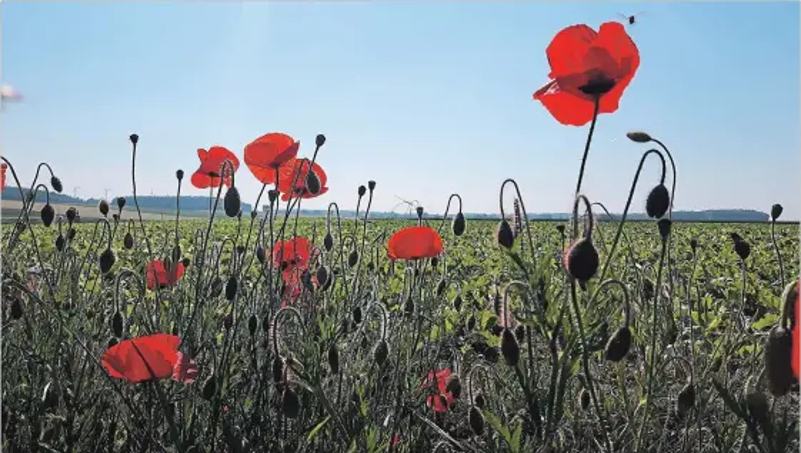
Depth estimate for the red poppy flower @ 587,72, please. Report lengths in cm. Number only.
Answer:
61.1
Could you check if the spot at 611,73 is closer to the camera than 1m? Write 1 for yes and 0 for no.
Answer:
1
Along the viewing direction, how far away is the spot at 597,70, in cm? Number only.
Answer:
60.9
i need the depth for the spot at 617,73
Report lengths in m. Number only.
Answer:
0.611
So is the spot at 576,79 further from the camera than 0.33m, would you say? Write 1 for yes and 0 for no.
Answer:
1
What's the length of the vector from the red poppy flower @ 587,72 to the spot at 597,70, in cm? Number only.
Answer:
0.6
